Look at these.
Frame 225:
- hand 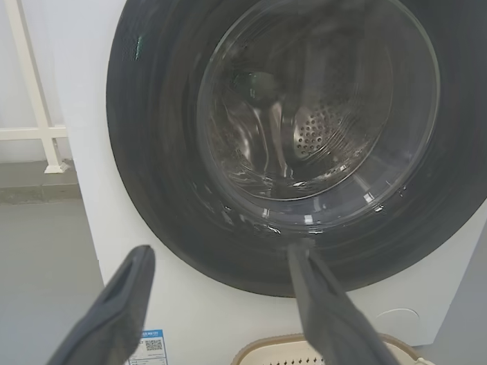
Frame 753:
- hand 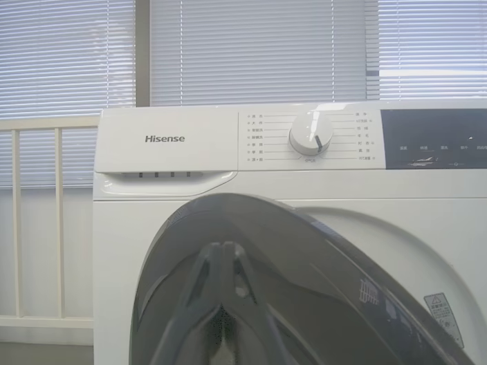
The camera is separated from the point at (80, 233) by 115.2cm.
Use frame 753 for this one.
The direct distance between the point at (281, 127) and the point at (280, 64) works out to 87.2cm.
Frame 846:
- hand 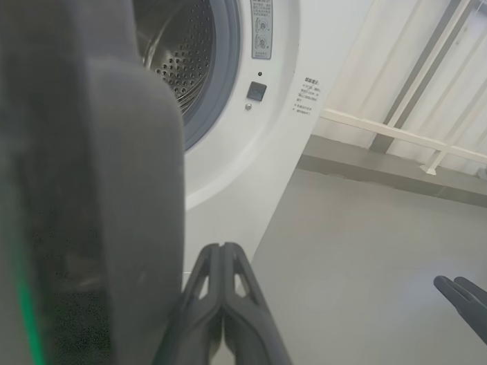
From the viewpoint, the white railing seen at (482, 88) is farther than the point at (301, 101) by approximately 95.4cm.
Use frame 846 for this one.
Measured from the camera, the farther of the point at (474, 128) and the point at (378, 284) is the point at (474, 128).
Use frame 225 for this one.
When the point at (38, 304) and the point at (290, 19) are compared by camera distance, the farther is the point at (38, 304).
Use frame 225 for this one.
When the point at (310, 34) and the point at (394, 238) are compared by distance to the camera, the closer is the point at (310, 34).
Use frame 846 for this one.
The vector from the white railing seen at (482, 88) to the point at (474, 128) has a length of 19.3cm.
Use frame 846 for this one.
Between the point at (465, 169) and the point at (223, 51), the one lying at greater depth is the point at (465, 169).
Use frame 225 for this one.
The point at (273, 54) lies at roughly 40.8cm from the camera.
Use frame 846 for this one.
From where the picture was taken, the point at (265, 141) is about 46.5cm away.
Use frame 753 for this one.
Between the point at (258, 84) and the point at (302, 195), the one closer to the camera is the point at (302, 195).
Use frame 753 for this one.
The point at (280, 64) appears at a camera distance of 122.9cm.
